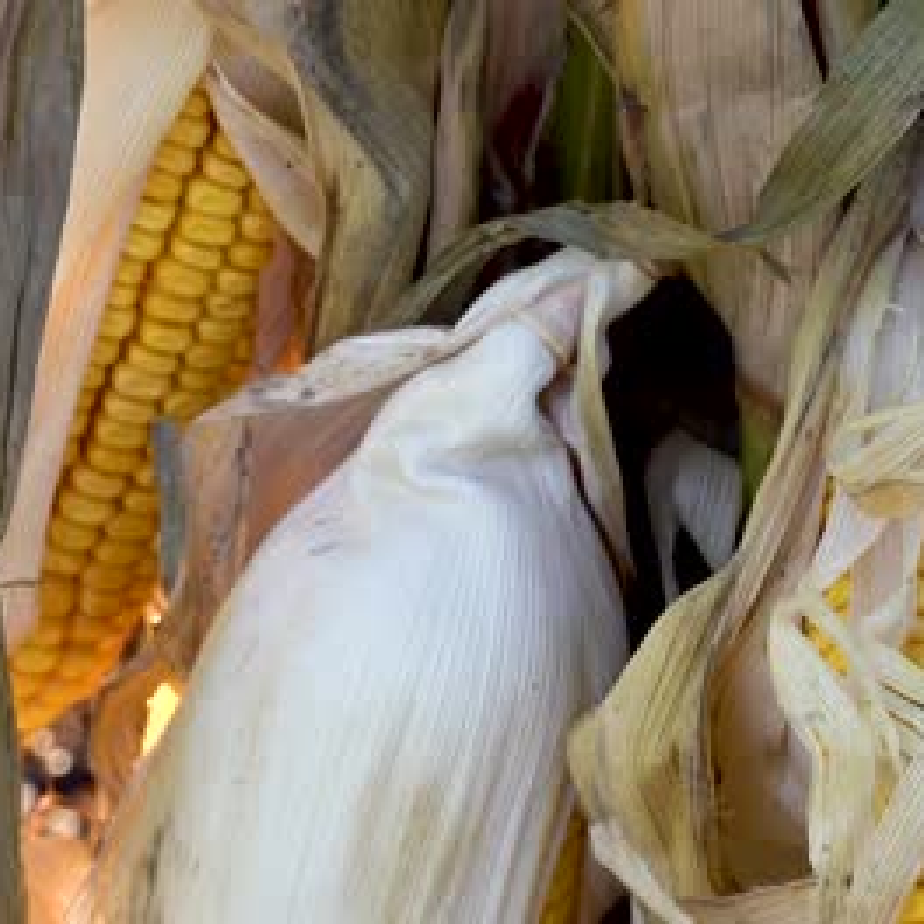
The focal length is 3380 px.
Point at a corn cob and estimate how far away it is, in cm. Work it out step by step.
Position in the image: (131, 390)
Endpoints: (40, 726), (208, 103)
Size in the image = √((208 − 40)² + (726 − 103)²) = 645 px
Physical size ≈ 15.0 cm
Distance from the camera = focal length × physical size ÷ size in the image = 3380 × 15.0 ÷ 645 = 78.6 cm
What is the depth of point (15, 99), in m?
0.703
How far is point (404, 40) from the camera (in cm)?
75.9
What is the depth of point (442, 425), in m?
0.715
